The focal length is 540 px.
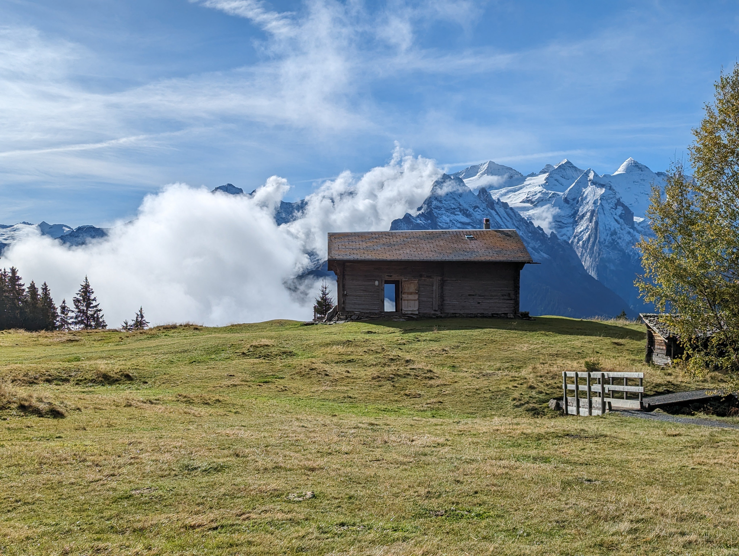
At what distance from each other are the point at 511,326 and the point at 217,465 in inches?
1294

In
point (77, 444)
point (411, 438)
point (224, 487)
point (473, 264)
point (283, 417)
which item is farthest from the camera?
point (473, 264)

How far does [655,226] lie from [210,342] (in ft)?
85.2

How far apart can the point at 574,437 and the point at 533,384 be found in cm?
892

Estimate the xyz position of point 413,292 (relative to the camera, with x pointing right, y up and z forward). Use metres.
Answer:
(3.78, -1.27, 47.09)

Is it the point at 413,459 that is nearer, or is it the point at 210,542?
the point at 210,542

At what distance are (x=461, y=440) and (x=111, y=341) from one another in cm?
3258

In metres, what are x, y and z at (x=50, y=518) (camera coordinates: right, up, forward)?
(-4.68, -3.54, 7.95)

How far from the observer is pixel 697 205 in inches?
602

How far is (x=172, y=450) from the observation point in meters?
11.8

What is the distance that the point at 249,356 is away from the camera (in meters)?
29.8

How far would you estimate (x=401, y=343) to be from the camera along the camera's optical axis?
34.1 meters

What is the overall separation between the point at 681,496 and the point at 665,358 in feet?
69.1

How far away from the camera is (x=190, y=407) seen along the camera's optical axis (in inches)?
717

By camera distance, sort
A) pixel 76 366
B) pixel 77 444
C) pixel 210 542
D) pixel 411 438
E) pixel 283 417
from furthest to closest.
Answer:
pixel 76 366 > pixel 283 417 > pixel 411 438 > pixel 77 444 > pixel 210 542

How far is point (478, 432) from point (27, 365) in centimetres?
2121

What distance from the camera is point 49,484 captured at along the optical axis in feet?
30.6

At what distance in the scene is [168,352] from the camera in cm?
3100

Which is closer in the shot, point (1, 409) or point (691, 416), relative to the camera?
point (1, 409)

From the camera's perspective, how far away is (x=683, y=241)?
591 inches

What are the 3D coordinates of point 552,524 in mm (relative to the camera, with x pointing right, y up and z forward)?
(2813, -3788, 8312)

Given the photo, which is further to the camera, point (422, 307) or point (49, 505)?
point (422, 307)

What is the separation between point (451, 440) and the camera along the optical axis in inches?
559
